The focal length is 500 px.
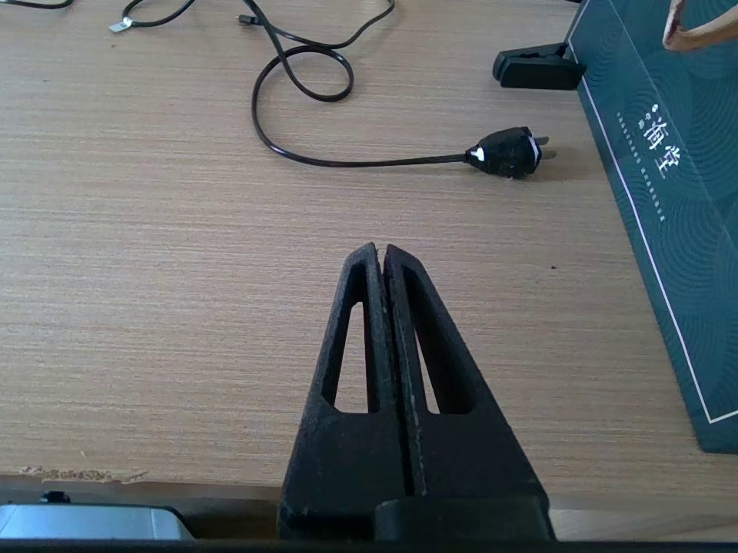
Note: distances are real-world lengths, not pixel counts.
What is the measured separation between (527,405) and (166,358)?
17.9cm

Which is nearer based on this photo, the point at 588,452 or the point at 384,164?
the point at 588,452

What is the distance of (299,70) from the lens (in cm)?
36.2

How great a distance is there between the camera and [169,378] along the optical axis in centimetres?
23.6

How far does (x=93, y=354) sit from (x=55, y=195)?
0.11 m

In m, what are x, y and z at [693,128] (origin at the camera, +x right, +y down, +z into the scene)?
(0.162, -0.074, 0.257)

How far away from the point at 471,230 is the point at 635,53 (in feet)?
0.47

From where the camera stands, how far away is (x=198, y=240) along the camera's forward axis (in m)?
0.28

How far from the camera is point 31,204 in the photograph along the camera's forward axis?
0.28 metres

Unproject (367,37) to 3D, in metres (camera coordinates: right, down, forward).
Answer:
(-0.001, -0.185, 0.385)

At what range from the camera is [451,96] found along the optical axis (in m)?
0.35

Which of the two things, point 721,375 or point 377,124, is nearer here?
point 721,375

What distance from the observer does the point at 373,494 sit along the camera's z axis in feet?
0.22

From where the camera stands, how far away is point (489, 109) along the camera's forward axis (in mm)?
350

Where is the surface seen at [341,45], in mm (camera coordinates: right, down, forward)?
(-21, -174, 375)

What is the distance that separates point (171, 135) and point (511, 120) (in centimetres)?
22.9

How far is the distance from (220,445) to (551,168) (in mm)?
257

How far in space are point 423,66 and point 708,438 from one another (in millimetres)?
289

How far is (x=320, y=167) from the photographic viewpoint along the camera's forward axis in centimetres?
31.4

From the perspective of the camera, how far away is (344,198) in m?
0.30
